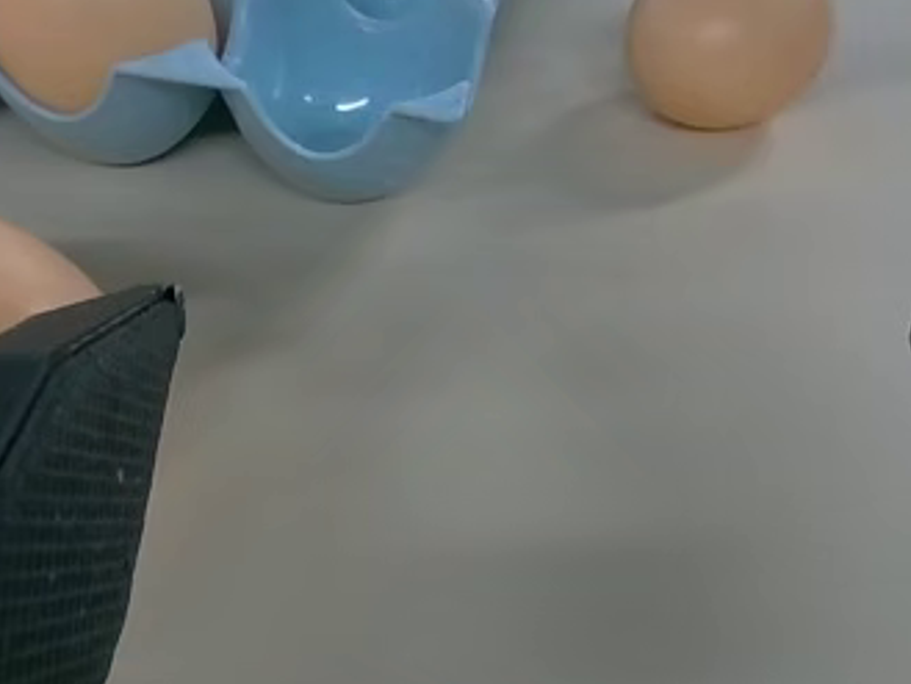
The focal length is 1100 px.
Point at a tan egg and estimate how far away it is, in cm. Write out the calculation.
Location: (729, 26)
Edge pixels: (627, 34), (832, 34)
Span in the image = 832 − 627 = 205 px
Physical span ≈ 4.1 cm
Depth = focal length × physical span / span in the image = 1100 × 4.1 / 205 = 22.0 cm
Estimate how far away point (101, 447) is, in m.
0.082
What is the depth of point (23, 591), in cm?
6.7
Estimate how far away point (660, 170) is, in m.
0.223
